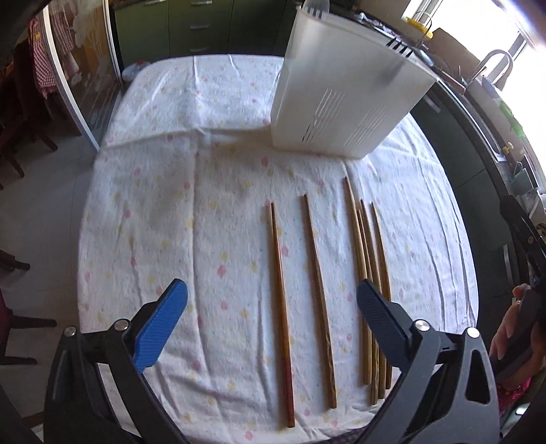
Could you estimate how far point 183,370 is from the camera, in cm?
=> 14 centimeters
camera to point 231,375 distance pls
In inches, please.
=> 6 inches
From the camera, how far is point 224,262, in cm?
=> 18 centimeters
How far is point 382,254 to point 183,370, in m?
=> 0.24 meters
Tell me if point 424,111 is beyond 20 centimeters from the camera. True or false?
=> True
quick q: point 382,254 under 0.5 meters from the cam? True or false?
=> True
